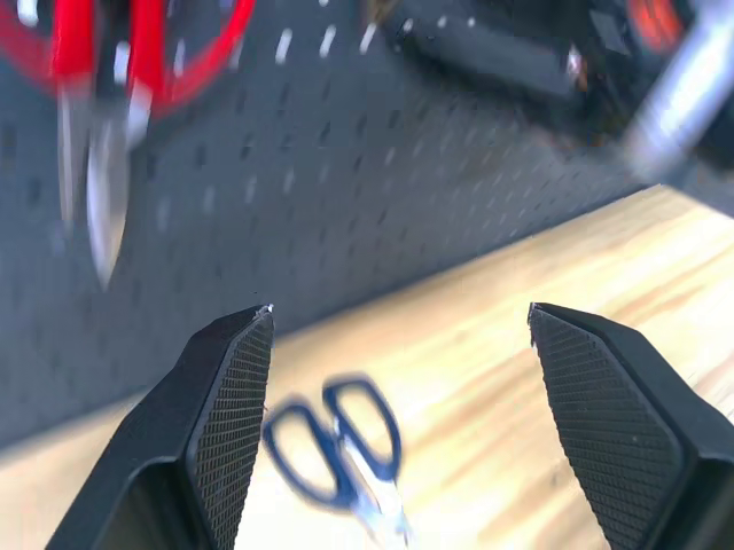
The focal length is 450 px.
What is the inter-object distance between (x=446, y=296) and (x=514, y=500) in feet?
0.54

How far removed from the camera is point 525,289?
39.3cm

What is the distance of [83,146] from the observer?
170 millimetres

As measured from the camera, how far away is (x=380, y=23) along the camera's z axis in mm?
215

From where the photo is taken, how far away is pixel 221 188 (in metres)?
0.23

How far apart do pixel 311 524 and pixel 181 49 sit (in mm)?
235

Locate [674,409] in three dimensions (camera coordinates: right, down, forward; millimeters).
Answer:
(44, 19, 63)

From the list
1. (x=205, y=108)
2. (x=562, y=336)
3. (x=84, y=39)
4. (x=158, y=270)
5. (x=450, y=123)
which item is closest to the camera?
(x=562, y=336)

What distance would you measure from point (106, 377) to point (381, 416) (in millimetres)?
169

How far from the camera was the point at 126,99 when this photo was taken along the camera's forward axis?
0.540 feet

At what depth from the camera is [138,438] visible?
0.06 metres

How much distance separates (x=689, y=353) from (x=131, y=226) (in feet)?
1.32

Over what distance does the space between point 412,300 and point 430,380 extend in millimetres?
76

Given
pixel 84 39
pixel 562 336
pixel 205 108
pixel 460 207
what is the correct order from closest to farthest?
1. pixel 562 336
2. pixel 84 39
3. pixel 205 108
4. pixel 460 207

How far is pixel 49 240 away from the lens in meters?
0.20

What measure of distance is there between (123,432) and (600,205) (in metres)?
0.53

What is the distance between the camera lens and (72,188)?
184 mm

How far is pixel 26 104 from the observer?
156 millimetres

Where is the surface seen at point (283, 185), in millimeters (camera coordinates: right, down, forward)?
(-45, -50, 246)

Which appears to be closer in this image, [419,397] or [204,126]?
[204,126]

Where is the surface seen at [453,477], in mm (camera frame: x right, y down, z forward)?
(51, 119, 267)

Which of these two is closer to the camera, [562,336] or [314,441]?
[562,336]
